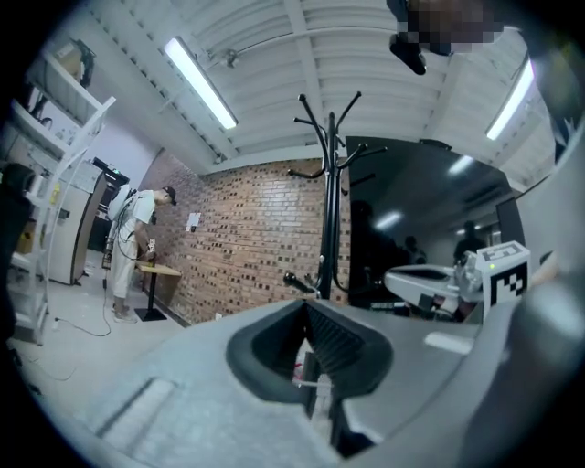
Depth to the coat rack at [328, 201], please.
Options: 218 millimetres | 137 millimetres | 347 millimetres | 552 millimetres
347 millimetres
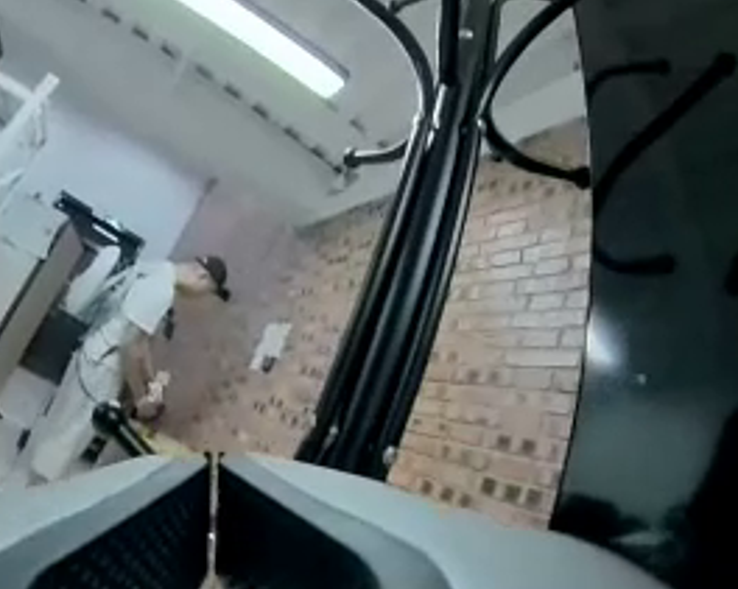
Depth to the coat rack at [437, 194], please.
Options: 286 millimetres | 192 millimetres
286 millimetres
